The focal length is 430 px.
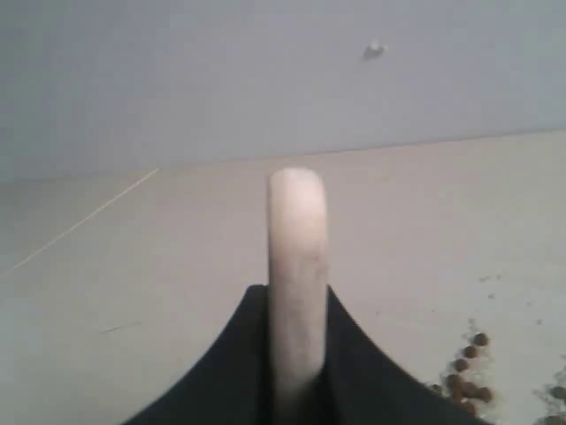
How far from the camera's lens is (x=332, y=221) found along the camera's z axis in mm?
459

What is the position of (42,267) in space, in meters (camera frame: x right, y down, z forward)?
(-0.346, 0.104, 0.639)

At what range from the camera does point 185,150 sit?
2.679 feet

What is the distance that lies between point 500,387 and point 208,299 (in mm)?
257

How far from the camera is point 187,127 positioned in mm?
776

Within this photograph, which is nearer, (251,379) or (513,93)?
(251,379)

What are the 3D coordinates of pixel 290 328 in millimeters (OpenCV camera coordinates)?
(2, 24, 81)

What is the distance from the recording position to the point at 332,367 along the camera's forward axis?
7.8 cm

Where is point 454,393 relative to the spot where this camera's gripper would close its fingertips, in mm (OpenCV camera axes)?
(94, 76, 124)

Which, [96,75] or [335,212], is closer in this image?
[335,212]

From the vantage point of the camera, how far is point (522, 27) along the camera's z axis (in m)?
0.42

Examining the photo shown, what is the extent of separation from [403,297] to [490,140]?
26.0cm

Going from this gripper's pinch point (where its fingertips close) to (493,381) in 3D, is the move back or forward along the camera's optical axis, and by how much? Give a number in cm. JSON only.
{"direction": "forward", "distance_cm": 12.3}

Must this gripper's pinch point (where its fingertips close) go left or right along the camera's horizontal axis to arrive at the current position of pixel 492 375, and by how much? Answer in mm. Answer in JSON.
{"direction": "right", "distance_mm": 116}

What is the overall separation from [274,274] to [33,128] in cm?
120.8

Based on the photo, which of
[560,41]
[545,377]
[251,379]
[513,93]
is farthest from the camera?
[513,93]

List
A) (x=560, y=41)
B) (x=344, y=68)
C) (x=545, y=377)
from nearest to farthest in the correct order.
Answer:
(x=545, y=377) → (x=560, y=41) → (x=344, y=68)

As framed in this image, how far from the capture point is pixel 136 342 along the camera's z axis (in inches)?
15.65

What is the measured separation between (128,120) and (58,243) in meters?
0.28

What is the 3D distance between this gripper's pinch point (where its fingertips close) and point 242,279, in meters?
0.31

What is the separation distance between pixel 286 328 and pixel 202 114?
691 mm

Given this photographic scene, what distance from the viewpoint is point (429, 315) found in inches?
11.83

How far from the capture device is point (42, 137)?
109.8 centimetres

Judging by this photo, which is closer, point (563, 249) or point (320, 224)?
point (320, 224)

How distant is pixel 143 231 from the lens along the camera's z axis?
62.1cm

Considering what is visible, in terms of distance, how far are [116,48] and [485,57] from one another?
0.60 metres

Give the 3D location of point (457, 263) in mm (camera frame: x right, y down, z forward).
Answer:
(135, 52, 337)
